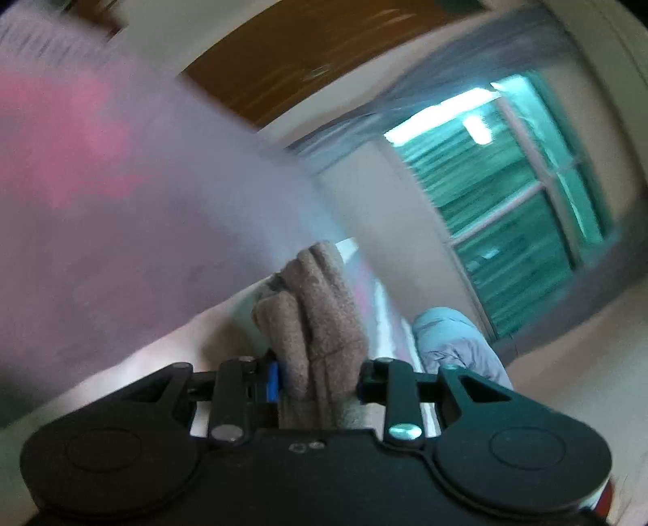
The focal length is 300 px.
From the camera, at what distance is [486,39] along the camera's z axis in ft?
3.847

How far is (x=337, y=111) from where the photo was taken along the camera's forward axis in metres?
1.502

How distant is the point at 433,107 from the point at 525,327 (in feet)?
4.889

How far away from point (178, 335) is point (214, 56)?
214.0cm

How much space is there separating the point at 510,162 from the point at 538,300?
37.24 inches

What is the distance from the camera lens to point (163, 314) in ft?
0.439

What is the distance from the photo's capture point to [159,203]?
0.175m

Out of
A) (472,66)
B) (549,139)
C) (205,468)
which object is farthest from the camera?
(549,139)

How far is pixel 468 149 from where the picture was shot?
1.575 meters

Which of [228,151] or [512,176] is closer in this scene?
[228,151]

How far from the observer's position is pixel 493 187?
5.235 feet

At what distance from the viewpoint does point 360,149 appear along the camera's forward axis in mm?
1586

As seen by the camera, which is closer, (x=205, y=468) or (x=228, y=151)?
(x=205, y=468)

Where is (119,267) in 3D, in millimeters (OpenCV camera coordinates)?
(-94, -3, 120)

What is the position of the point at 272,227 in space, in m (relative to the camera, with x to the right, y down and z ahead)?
(-0.055, -0.056, 0.362)

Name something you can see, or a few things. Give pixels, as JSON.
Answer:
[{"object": "tan fleece pants", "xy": [314, 320]}]

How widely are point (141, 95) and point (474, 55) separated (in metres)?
1.828

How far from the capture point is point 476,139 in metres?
1.551
